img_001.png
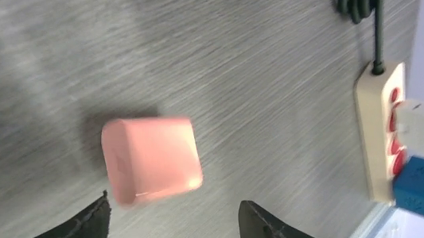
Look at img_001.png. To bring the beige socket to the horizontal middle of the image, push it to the left.
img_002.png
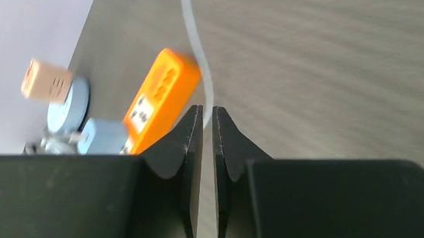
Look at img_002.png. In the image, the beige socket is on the left.
